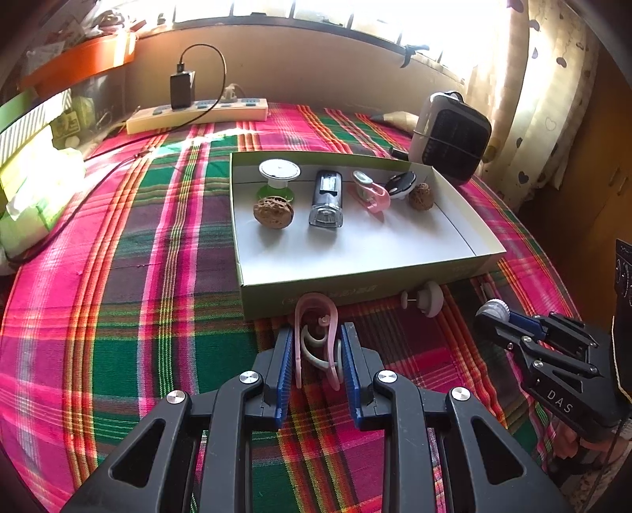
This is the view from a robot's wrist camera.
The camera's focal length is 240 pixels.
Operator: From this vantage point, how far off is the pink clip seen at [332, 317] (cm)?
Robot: Approximately 12 centimetres
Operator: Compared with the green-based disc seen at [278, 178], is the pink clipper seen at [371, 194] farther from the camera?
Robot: Yes
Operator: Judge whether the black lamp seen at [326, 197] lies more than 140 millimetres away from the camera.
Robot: Yes
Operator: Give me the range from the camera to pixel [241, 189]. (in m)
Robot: Approximately 0.21 metres
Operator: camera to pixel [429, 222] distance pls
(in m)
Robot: Approximately 0.24 metres
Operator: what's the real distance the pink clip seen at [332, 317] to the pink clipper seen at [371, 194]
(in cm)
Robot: Approximately 14 centimetres
